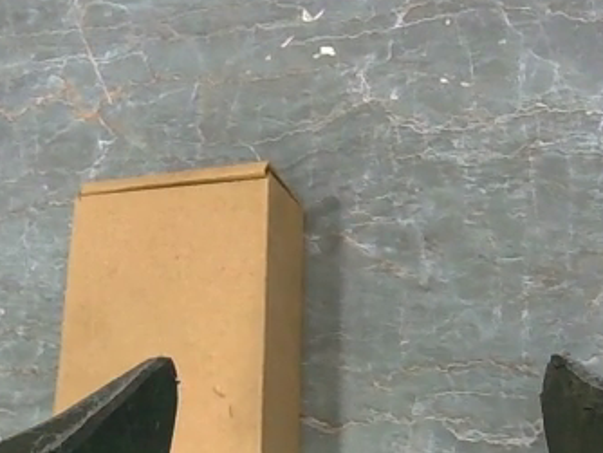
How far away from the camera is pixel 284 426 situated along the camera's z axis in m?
0.292

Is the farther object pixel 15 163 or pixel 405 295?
pixel 15 163

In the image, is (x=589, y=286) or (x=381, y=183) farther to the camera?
(x=381, y=183)

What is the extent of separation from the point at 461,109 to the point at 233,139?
11.6cm

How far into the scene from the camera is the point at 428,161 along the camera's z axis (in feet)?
1.111

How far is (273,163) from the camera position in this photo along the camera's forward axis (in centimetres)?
36.2

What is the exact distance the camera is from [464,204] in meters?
0.327

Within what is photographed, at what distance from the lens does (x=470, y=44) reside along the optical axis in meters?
0.353

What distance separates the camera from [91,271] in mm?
310

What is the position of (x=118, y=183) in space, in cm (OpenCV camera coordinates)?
(-8.0, -1.8, 32.1)

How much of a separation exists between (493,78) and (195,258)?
0.551 ft

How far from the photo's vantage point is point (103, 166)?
0.390m

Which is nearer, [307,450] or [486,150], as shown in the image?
[307,450]

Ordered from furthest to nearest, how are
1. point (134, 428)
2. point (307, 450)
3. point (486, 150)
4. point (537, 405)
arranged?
point (486, 150), point (307, 450), point (537, 405), point (134, 428)

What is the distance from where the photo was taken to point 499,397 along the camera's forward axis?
0.294 meters

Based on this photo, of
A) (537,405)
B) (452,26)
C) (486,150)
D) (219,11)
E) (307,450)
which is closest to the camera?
(537,405)

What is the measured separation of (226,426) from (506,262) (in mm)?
142

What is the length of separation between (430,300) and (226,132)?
0.458ft

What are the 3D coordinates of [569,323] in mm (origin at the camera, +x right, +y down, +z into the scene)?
(117, 42, 295)

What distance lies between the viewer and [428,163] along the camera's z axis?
33.9 cm

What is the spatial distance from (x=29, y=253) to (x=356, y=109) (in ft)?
0.614

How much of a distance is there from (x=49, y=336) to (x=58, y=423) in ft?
0.893

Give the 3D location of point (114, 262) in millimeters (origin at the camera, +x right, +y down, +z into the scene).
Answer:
(-79, 16, 308)
